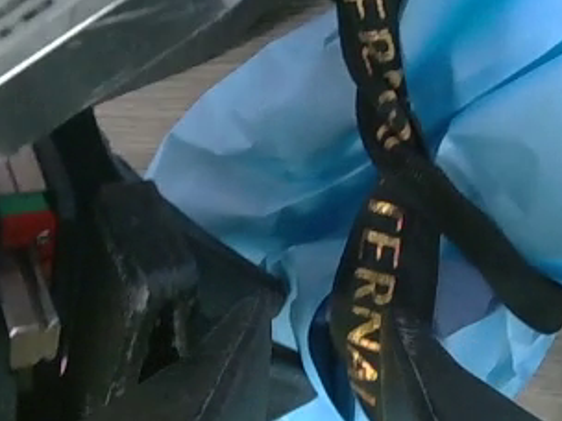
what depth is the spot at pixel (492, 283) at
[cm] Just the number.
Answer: 14.7
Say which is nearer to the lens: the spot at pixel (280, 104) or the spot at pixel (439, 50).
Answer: spot at pixel (439, 50)
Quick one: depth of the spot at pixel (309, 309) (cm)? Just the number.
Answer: 18.6
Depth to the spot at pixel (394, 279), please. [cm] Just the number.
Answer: 15.0
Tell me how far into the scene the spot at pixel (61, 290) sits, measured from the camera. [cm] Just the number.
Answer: 11.5
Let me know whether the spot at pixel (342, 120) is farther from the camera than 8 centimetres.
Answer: Yes
